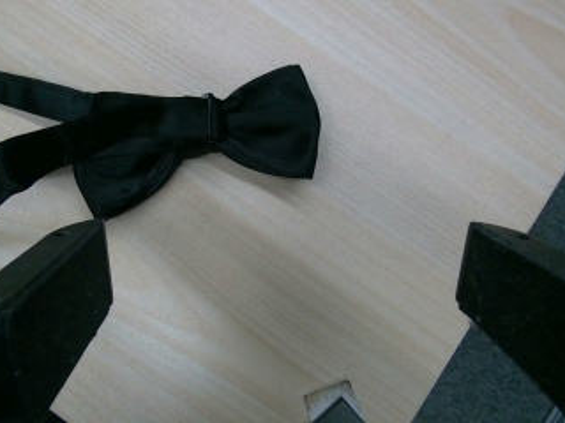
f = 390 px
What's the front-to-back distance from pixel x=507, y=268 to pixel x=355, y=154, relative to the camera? 88 millimeters
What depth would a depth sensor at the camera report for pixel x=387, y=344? 162 millimeters
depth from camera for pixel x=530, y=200 173 millimeters
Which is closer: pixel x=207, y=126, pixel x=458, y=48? Pixel x=207, y=126
